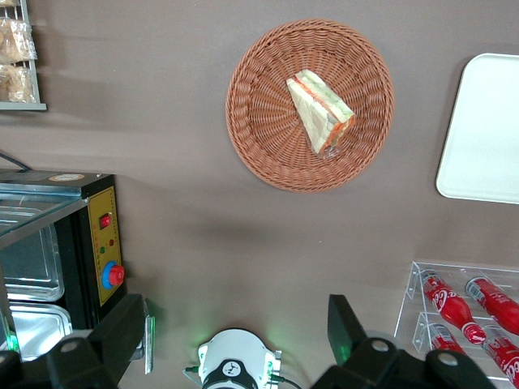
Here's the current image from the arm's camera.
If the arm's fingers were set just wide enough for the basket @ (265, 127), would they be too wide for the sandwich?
yes
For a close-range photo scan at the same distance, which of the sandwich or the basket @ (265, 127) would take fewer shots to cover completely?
the sandwich
